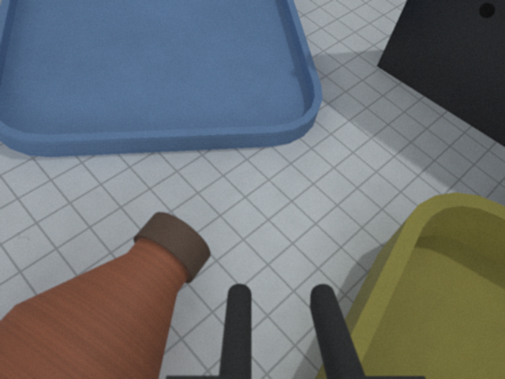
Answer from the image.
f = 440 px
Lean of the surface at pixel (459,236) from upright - 1°
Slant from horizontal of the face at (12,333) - 29°
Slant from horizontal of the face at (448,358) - 0°
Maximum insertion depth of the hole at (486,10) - 8 mm
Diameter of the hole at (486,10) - 8 mm
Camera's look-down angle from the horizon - 56°
